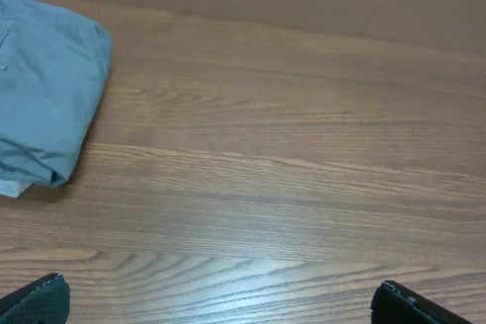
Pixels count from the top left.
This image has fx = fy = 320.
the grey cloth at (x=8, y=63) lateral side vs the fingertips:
left
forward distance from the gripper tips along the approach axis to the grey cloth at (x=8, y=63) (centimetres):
33.6
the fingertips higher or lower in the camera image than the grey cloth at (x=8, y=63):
lower
